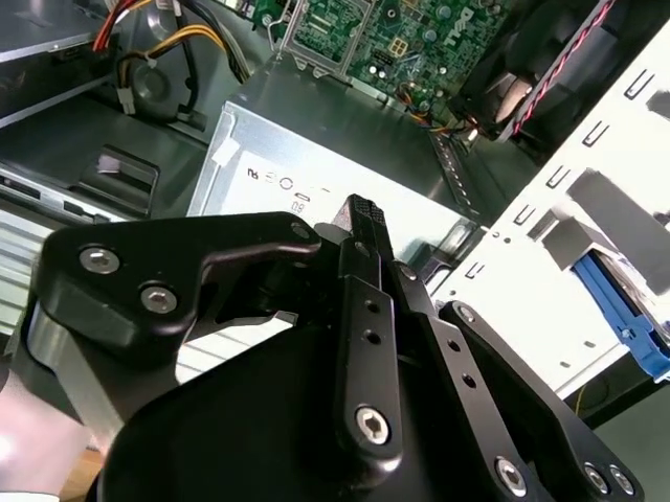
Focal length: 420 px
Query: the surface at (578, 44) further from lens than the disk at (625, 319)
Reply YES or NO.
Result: NO
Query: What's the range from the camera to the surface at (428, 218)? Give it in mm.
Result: about 215 mm
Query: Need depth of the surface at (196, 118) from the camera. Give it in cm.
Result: about 34.0 cm
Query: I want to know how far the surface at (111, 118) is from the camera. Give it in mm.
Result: about 321 mm
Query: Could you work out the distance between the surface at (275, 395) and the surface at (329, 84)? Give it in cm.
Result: about 26.2 cm
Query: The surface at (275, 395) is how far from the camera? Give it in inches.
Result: about 2.8 in
